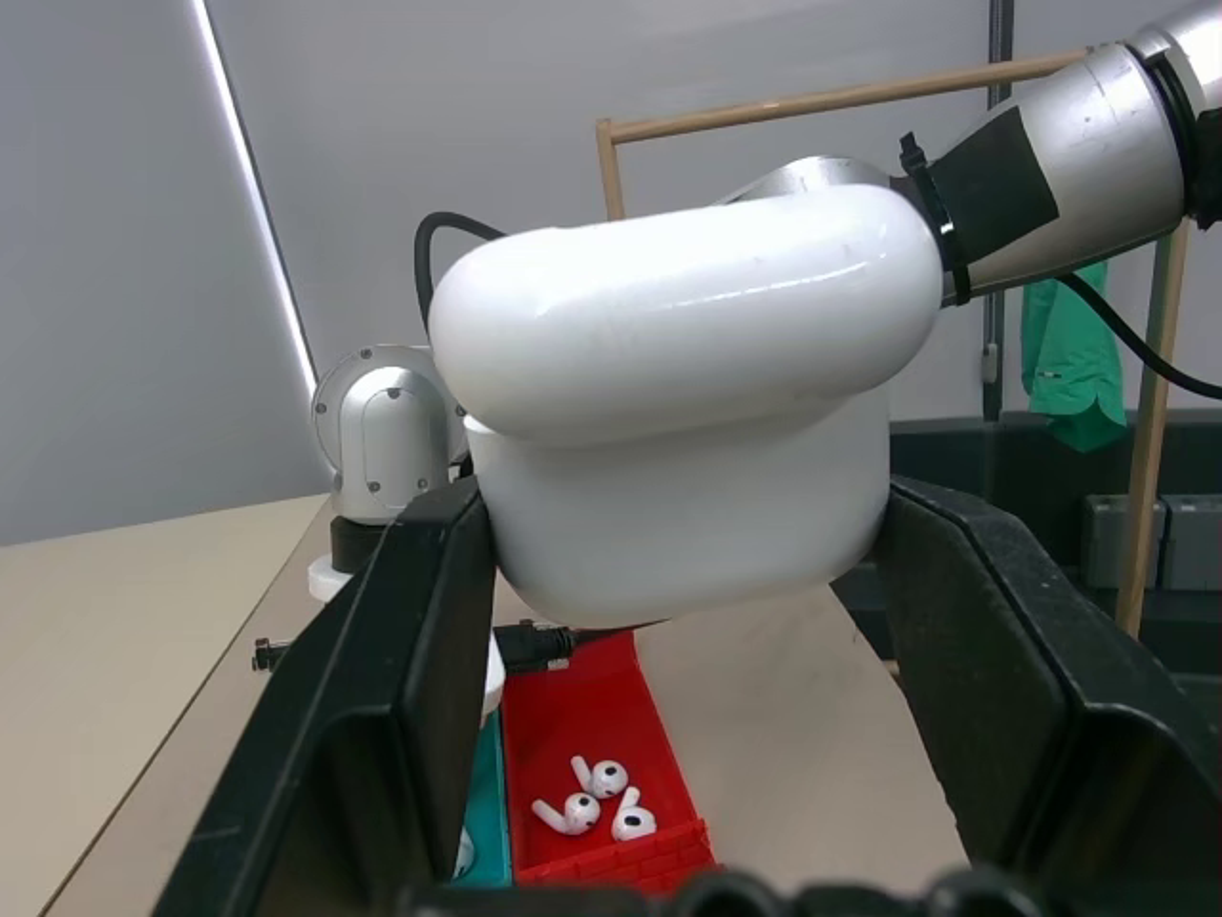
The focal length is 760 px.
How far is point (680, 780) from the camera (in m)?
0.303
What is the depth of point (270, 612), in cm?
51.9
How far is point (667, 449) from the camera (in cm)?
8.5
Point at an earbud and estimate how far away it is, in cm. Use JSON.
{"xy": [583, 810], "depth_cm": 29.7}
